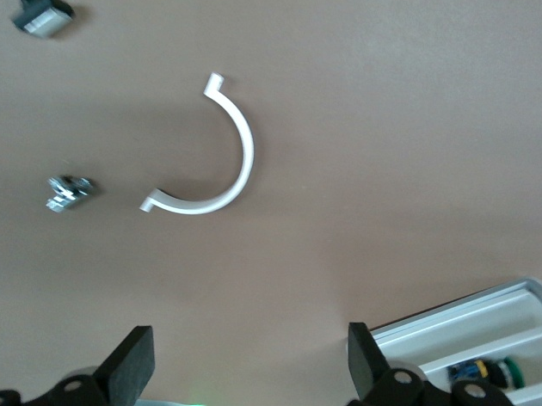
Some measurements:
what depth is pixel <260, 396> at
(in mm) About 571 millimetres
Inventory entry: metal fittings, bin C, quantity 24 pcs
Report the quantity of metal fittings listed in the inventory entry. 24 pcs
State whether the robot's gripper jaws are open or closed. The gripper jaws are open.
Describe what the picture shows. A wrist or gripper camera looks down at a smooth beige-grey surface with a curved white piece, a small shiny metal part, a dark and silver object at the top edge, and a white tray holding dark items, with black gripper jaws at the bottom.
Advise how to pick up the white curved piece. Grip gently across its narrow width.
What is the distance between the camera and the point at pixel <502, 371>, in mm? About 405 millimetres
